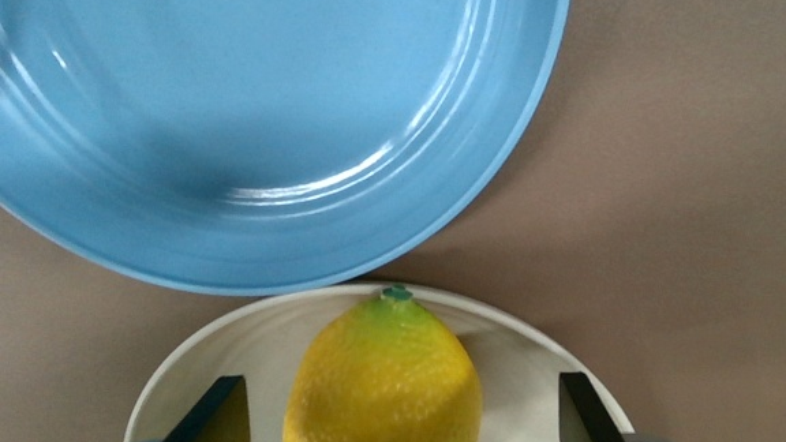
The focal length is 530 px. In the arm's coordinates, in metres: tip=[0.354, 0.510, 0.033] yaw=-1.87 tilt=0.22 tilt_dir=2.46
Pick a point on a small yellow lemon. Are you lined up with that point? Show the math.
Small yellow lemon: at (382, 411)
Spot straight below the gripper: (405, 381)
Error right in the image: about -0.004 m
Error up in the image: about 0.005 m (measured in the arm's xy plane; from this camera angle, the point appears below the landing spot)
Image right, in the arm's axes = (cos(yaw), sin(yaw)) = (cos(-1.87), sin(-1.87)) = (-0.295, -0.956)
Image up, in the arm's axes = (-sin(yaw), cos(yaw)) = (0.956, -0.295)
Move = error right * image right + error up * image up = -0.004 * (-0.295, -0.956) + 0.005 * (0.956, -0.295) = (0.006, 0.002) m
Target = tip + move = (0.354, 0.510) + (0.006, 0.002) = (0.360, 0.512) m
Distance to move = sqrt(0.006^2 + 0.002^2) = 0.006 m
Lined up (within 0.02 m)? 0.006 < 0.02, so yes
